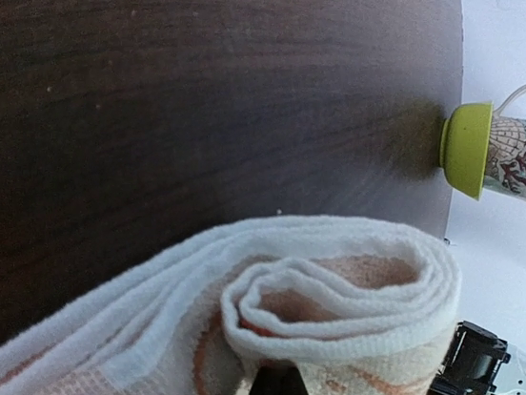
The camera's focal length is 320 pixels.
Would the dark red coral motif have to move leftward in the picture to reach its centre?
yes

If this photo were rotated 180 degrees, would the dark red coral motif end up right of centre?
no

